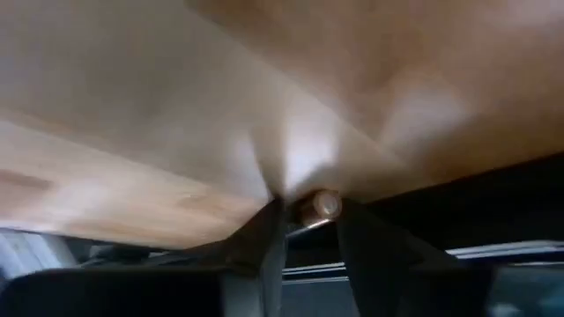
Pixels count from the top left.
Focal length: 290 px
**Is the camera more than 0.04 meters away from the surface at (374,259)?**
yes

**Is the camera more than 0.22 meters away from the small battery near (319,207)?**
no

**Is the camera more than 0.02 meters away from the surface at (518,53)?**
yes

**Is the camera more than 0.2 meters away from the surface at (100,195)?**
no

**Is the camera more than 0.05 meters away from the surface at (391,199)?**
yes

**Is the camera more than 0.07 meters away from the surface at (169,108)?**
no

